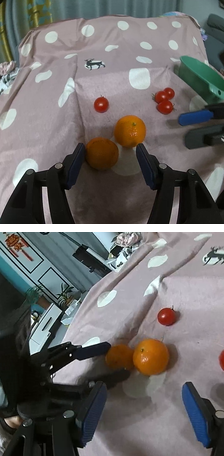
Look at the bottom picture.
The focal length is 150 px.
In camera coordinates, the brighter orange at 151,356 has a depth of 17.3 cm.
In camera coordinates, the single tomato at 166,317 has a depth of 21.8 cm.
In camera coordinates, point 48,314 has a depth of 203.6 cm.
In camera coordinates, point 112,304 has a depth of 40.3 cm.
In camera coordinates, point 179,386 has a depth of 15.9 cm.
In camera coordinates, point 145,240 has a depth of 53.0 cm.
